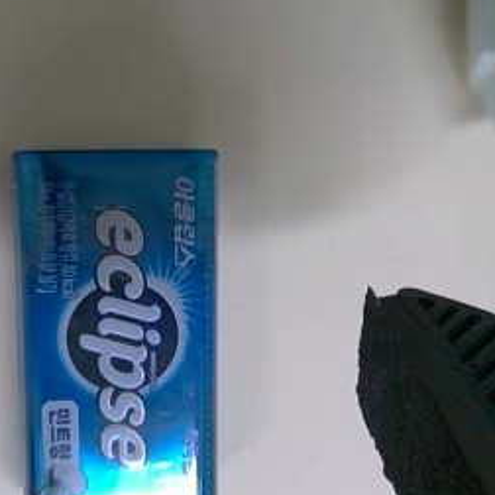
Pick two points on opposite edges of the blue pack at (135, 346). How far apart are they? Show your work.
Actual size: about 3.9 cm
Endpoints: (22, 346), (213, 346)
Size in the image = 213 - 22 = 191 px
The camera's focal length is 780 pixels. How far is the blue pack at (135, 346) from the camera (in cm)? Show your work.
Depth = focal length * actual size / size in the image = 780 * 3.9 / 191 = 15.9 cm
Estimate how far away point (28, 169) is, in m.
0.150
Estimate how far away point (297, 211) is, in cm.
17.7
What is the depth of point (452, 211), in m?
0.183
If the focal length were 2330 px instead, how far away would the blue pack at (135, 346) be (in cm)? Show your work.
Depth = focal length * actual size / size in the image = 2330 * 3.9 / 191 = 47.6 cm
